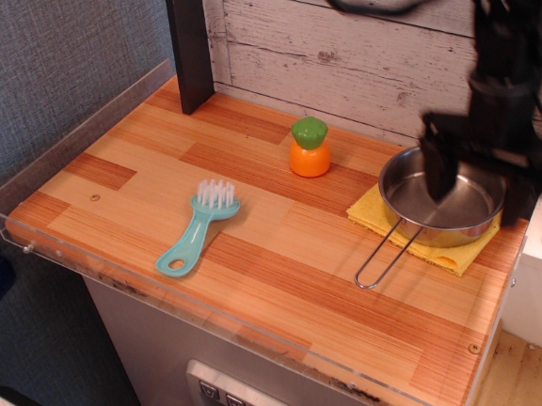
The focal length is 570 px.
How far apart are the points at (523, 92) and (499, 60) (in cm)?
2.4
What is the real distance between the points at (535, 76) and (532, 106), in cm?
3.6
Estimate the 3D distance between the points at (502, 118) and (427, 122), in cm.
6.4
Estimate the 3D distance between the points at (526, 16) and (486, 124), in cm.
6.8
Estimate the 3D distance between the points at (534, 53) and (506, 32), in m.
0.023
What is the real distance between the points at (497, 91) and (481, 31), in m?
0.037
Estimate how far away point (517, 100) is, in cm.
35.1
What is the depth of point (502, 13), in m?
0.340
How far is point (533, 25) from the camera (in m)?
0.326
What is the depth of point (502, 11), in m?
0.342
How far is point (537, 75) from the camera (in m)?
0.363
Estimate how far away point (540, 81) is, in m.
0.373
